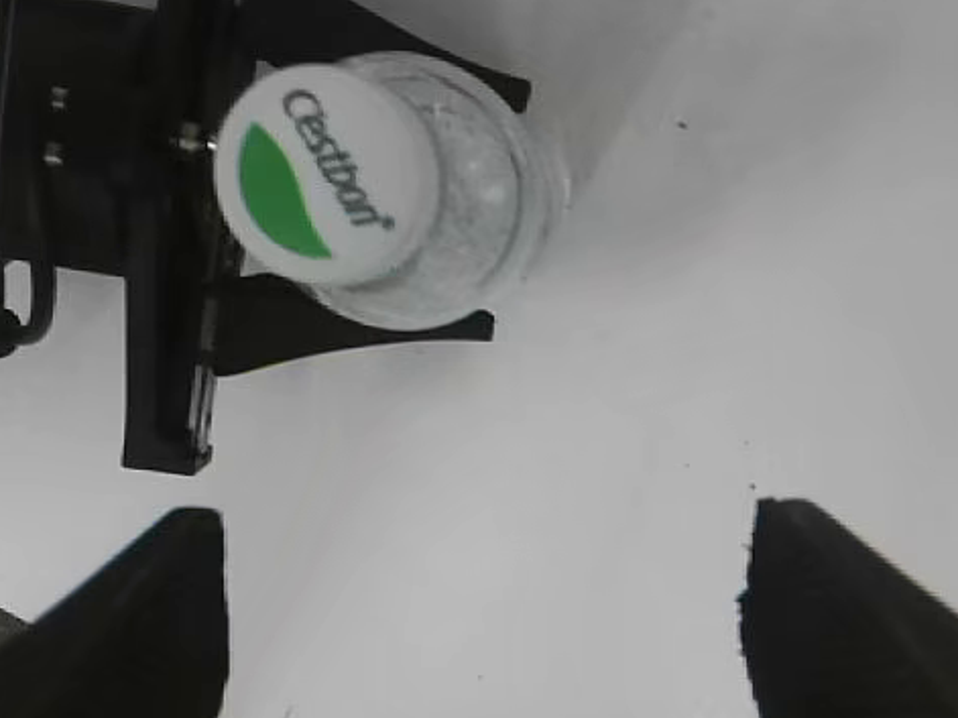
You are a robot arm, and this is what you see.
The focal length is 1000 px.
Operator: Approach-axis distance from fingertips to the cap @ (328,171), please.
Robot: 1.7 inches
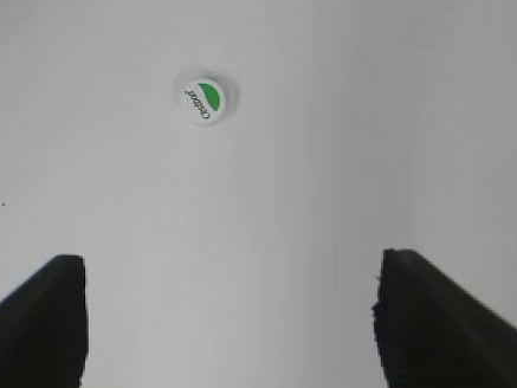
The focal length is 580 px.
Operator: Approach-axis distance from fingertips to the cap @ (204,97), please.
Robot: 10.2 inches
